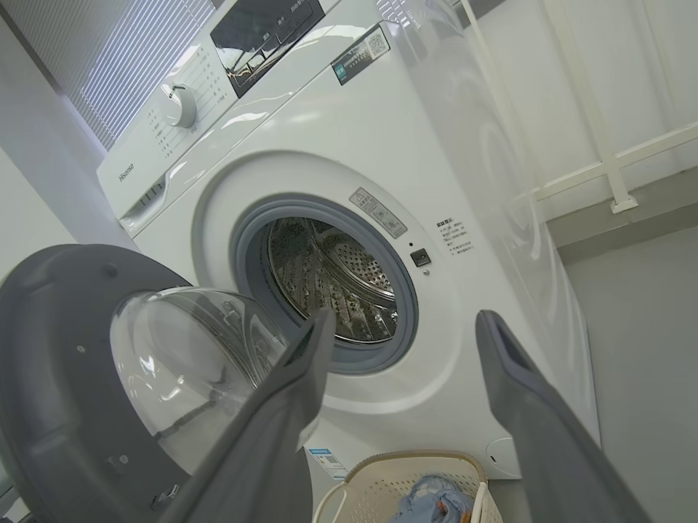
**Question:** Which is the far one, the basket near <381, 473> or the machine near <366, 131>?
**Answer:** The basket

**Question:** Which one is less deep in the scene, pixel <379, 30> or pixel <160, 276>?
**Answer:** Pixel <379, 30>

**Question:** Which is the closer of the two, pixel <598, 236> or pixel <454, 146>?
**Answer:** Pixel <454, 146>

**Question:** Could you estimate how far pixel <595, 120> is from the camera?
**Answer:** 89.5 cm

